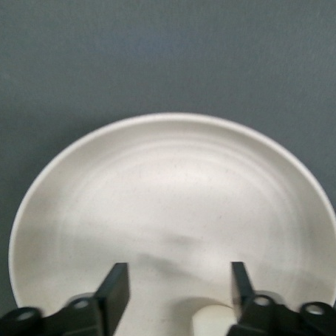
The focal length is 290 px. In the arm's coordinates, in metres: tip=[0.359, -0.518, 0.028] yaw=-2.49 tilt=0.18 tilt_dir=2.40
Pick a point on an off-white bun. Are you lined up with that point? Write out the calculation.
Off-white bun: pixel (214, 331)
Going straight down, the gripper lands at: (181, 257)
Gap right in the picture ~ 0.021 m
Gap up in the picture ~ -0.049 m
Picture right, in the arm's axes = (cos(yaw), sin(yaw)) = (cos(-2.49), sin(-2.49)) = (-0.795, -0.606)
Picture up, in the arm's axes = (-sin(yaw), cos(yaw)) = (0.606, -0.795)
Move = gap right * picture right + gap up * picture up = 0.021 * (-0.795, -0.606) + (-0.049) * (0.606, -0.795) = (-0.046, 0.026) m
New position = tip + move = (0.359, -0.518) + (-0.046, 0.026) = (0.313, -0.492) m
Length of the move = sqrt((-0.046)**2 + 0.026**2) = 0.053 m
Lined up (within 0.02 m)? 0.053 >= 0.02, so no
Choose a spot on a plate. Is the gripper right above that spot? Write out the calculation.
Plate: pixel (174, 192)
Going straight down, the gripper lands at: (181, 257)
Gap right in the picture ~ -0.003 m
Gap up in the picture ~ 0.047 m
Picture right, in the arm's axes = (cos(yaw), sin(yaw)) = (cos(-2.49), sin(-2.49)) = (-0.795, -0.606)
Picture up, in the arm's axes = (-sin(yaw), cos(yaw)) = (0.606, -0.795)
Move = gap right * picture right + gap up * picture up = -0.003 * (-0.795, -0.606) + 0.047 * (0.606, -0.795) = (0.031, -0.036) m
New position = tip + move = (0.359, -0.518) + (0.031, -0.036) = (0.390, -0.554) m
Length of the move = sqrt(0.031**2 + (-0.036)**2) = 0.048 m
Lined up (within 0.02 m)? 0.048 >= 0.02, so no
